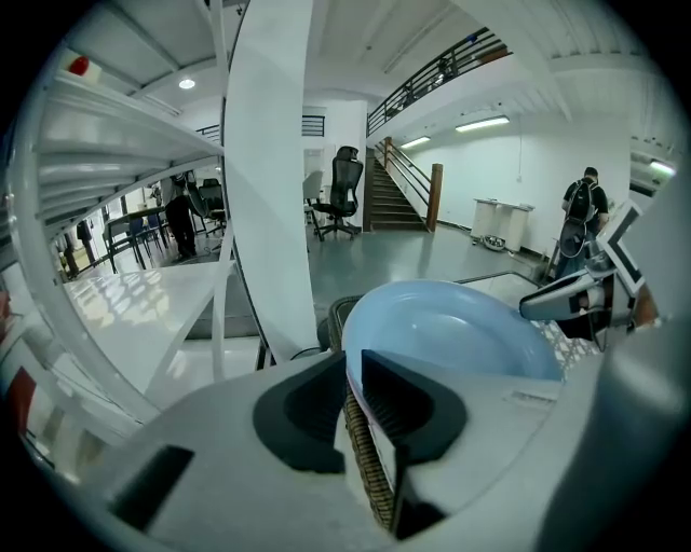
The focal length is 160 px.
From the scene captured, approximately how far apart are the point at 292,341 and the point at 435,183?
3182mm

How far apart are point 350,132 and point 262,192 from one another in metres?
2.716

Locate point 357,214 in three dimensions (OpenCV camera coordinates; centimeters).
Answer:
(9.6, -90.0, 247.5)

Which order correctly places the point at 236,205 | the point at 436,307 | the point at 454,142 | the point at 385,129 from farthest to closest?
the point at 385,129 → the point at 454,142 → the point at 236,205 → the point at 436,307

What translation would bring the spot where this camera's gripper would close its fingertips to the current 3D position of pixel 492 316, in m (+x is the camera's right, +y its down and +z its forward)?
(0.159, 0.001, 0.043)

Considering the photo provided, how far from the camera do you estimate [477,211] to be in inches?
100.07

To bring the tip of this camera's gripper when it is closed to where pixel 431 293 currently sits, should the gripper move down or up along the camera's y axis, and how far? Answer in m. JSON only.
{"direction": "up", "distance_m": 0.026}

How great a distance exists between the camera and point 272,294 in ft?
1.713

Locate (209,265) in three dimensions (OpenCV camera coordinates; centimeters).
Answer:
(-53.7, -2.0, 50.1)

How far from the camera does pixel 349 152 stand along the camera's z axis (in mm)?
1651

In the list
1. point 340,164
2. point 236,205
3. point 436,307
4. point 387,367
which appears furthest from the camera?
point 340,164

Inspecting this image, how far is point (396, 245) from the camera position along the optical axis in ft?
6.451

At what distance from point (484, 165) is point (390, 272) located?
11.712 feet

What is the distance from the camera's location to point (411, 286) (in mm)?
188

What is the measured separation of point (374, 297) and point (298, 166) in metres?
0.502

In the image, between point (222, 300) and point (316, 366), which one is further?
point (222, 300)

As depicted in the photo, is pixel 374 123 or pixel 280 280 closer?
pixel 280 280

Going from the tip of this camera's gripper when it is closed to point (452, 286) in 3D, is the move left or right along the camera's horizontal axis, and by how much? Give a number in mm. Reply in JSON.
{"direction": "right", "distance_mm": 116}

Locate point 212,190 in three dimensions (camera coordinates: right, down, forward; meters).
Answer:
(-2.731, -1.584, 2.402)

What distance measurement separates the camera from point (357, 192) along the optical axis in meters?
2.267

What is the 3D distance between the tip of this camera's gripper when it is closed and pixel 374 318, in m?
0.054

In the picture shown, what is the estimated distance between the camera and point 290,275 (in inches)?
20.74

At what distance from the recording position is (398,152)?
3.444 metres

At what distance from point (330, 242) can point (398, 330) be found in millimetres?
1902

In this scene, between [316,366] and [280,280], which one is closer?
[316,366]

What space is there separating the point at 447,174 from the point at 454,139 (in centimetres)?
91.7

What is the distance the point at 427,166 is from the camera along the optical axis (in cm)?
406.7
